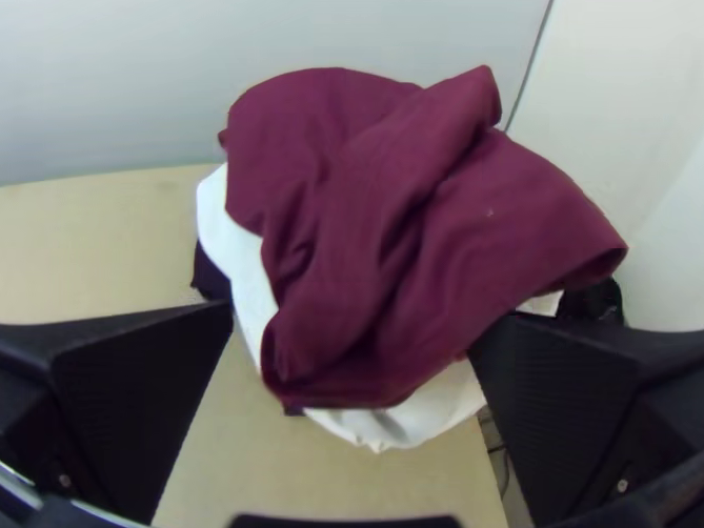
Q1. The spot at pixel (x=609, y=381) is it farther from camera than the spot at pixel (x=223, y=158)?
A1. no

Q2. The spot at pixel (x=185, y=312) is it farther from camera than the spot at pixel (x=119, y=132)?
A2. no

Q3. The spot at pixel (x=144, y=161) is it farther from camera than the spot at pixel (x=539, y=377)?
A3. yes

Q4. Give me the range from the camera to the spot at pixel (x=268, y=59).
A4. 47 cm

